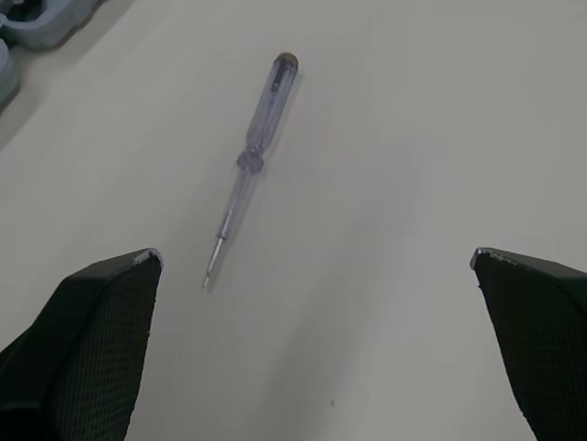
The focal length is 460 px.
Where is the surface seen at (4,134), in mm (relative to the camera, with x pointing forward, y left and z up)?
(226, 145, 43)

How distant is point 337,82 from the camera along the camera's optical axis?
0.849ft

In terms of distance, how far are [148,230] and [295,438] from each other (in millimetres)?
114

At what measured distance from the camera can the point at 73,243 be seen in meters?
0.21

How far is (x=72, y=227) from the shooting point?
8.45 inches

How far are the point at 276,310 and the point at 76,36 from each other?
186 mm

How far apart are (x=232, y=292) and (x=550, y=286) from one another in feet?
0.51

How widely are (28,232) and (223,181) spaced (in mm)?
93

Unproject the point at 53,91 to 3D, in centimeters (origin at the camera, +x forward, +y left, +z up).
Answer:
(23.8, 12.6, 6.7)

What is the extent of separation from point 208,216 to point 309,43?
12.0cm

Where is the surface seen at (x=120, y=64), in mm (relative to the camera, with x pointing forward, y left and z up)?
(248, 94, 85)

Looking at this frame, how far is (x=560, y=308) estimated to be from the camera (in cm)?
7.3

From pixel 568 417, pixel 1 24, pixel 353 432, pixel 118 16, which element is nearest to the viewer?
pixel 568 417

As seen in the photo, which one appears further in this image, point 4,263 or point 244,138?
point 244,138

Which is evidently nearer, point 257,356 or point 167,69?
point 257,356

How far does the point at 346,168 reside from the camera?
0.24m

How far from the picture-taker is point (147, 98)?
0.796 ft

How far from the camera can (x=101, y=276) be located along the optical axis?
75 millimetres

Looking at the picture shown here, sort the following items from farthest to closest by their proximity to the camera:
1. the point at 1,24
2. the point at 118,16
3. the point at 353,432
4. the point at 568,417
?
the point at 118,16 > the point at 1,24 > the point at 353,432 > the point at 568,417

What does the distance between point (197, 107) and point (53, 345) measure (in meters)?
0.20

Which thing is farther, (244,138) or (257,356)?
(244,138)

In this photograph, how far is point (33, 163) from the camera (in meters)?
0.22

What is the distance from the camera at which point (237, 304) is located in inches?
8.33
